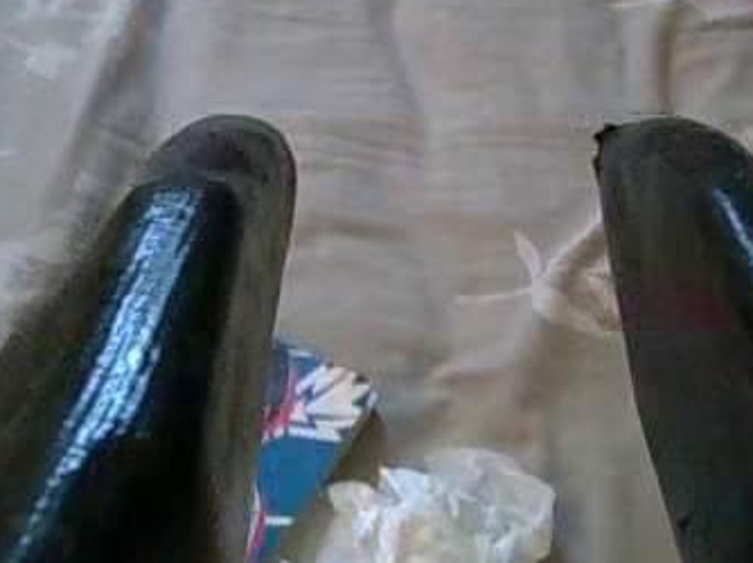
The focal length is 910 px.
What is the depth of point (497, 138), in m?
0.491
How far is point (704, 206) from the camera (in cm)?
7.6
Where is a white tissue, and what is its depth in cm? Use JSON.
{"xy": [447, 543], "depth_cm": 30.3}
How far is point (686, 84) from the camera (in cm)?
52.4
